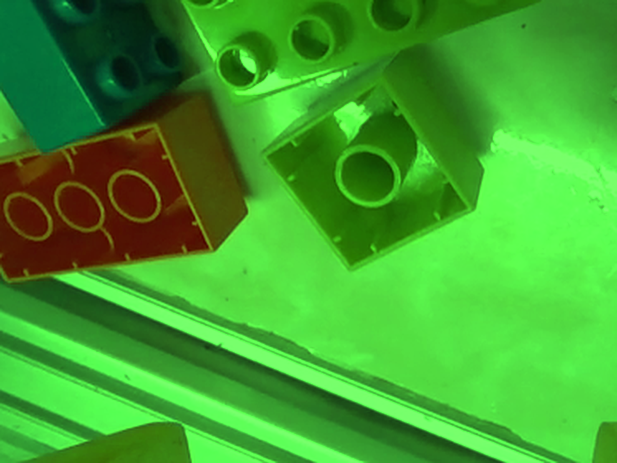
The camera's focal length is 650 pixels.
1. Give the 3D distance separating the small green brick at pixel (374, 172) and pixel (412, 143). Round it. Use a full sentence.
Measured in 3D, the distance from the small green brick at pixel (374, 172) to pixel (412, 143) is 1 cm.
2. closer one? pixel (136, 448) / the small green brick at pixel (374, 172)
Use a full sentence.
In this photo, of pixel (136, 448) and the small green brick at pixel (374, 172), the one closer to the camera is pixel (136, 448).
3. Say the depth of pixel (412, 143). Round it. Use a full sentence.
Pixel (412, 143) lies at roughly 13 cm from the camera.
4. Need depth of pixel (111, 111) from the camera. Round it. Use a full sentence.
The distance between the lens and pixel (111, 111) is 13 cm.
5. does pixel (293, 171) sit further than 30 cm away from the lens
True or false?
False.
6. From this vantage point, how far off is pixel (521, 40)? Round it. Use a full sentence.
Pixel (521, 40) is at a depth of 13 cm.
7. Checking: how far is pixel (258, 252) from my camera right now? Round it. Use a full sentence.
The distance from the camera to pixel (258, 252) is 17 cm.
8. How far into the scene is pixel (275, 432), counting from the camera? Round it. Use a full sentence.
Pixel (275, 432) lies at roughly 21 cm from the camera.
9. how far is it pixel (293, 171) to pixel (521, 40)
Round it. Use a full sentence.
Measured point to point, pixel (293, 171) and pixel (521, 40) are 5 cm apart.
